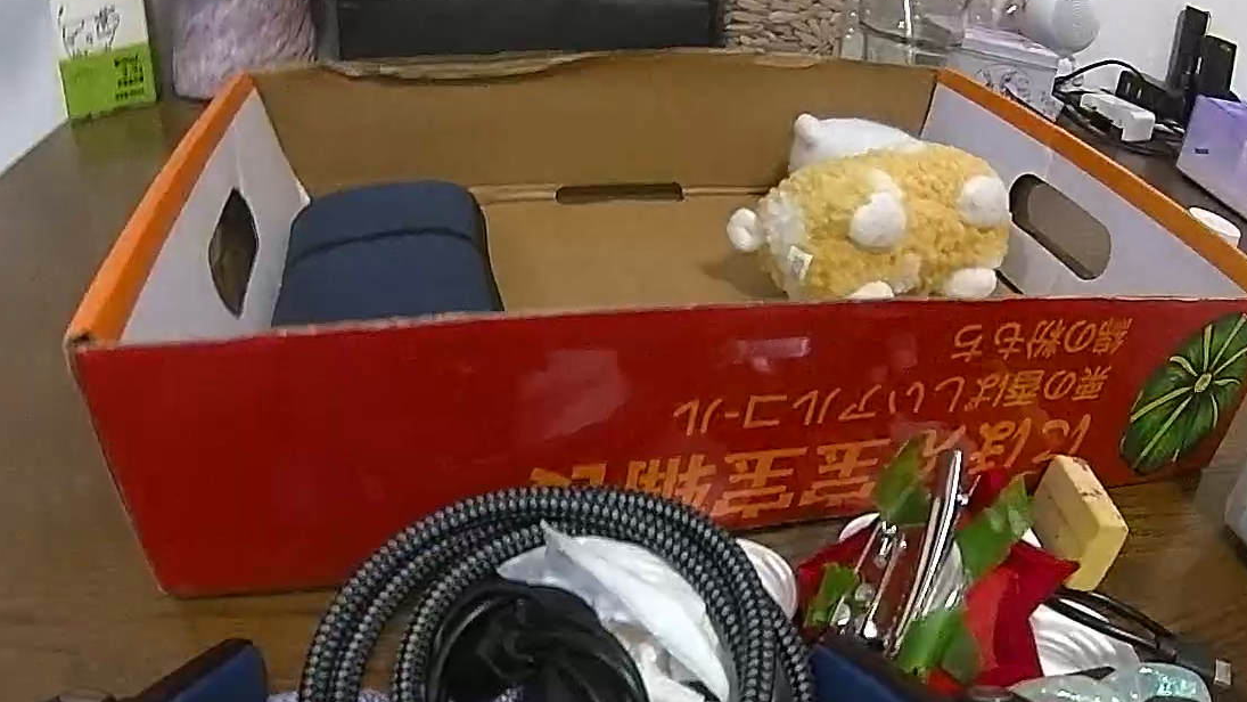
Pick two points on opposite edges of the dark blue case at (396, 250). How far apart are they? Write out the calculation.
Real size ≈ 6.9 cm
Edge pixels: (286, 259), (487, 244)
Size in pixels = √((487 - 286)² + (259 - 244)²) = 202 px
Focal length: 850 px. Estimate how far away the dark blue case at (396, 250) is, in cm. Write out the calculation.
Distance from the camera = focal length · real size / size in pixels = 850 · 6.9 / 202 = 29.0 cm
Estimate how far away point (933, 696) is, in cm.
10.4
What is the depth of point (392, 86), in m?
0.34
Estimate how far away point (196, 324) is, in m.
0.20
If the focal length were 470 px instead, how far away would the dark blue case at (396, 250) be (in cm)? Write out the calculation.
Distance from the camera = focal length · real size / size in pixels = 470 · 6.9 / 202 = 16.1 cm
